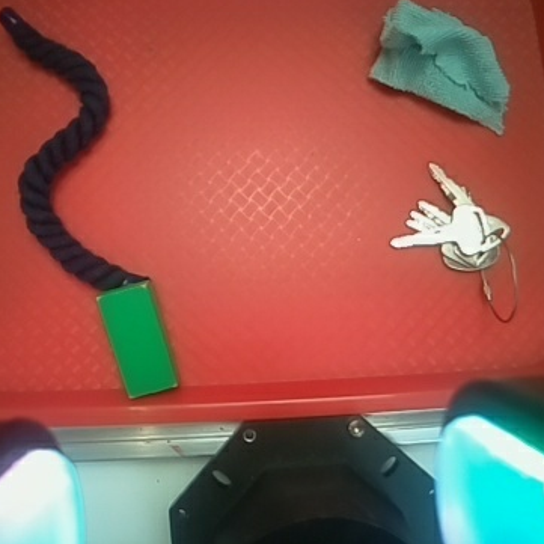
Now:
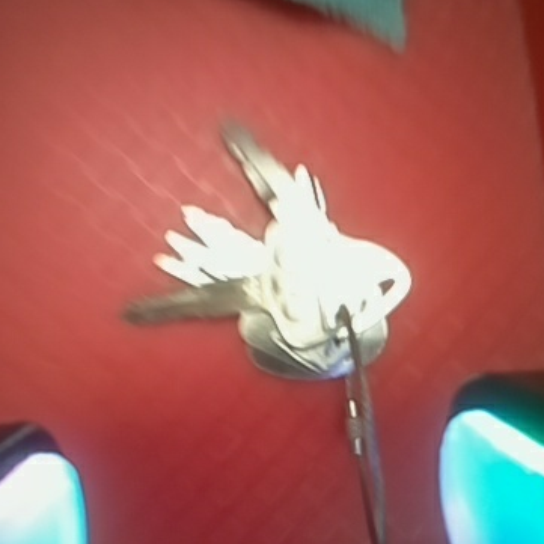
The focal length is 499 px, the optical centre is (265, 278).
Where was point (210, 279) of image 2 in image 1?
[429, 230]
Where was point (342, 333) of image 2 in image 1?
[481, 252]
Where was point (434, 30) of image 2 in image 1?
[515, 127]
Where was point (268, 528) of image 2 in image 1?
[450, 334]
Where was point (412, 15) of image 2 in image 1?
[506, 120]
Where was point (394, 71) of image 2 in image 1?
[498, 144]
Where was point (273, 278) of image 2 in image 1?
[452, 229]
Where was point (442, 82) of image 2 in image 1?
[518, 149]
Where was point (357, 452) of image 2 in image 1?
[486, 303]
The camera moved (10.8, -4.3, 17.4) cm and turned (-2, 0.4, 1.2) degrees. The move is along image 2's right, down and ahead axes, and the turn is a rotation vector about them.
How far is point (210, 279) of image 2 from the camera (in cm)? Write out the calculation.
Same point in image 1: (429, 230)
Lens distortion: small
Corrected for the turn = (429, 230) rotated by (2, -0.4, -1.2) degrees = (425, 209)
Shift in x = 425 − 210 = 215 px
Pixels from centre = 425 − 265 = 160 px
Depth = (focal length × move right − pixels from centre × move ahead) / shift = (499 × 10.8 − 160 × 17.4) / 215 = (5389.2 − 2784) / 215 = 2605.2 / 215 = 12.1 cm
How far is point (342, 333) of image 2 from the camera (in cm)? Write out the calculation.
Same point in image 1: (481, 252)
Lens distortion: small
Corrected for the turn = (481, 252) rotated by (2, -0.4, -1.2) degrees = (477, 230)
Shift in x = 477 − 342 = 135 px
Pixels from centre = 477 − 265 = 212 px
Depth = (focal length × move right − pixels from centre × move ahead) / shift = (499 × 10.8 − 212 × 17.4) / 135 = (5389.2 − 3688.8) / 135 = 1700.4 / 135 = 12.6 cm
